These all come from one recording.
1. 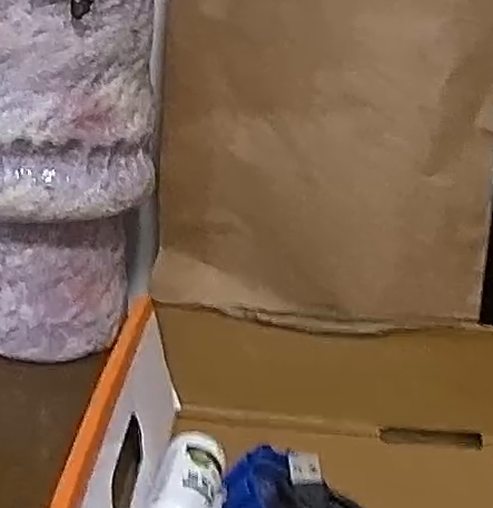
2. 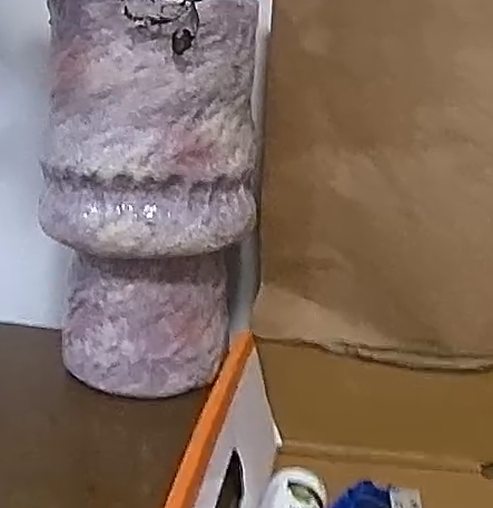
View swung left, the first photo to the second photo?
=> Yes
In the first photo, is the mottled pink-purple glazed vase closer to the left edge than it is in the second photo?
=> Yes
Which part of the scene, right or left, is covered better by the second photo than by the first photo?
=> Left
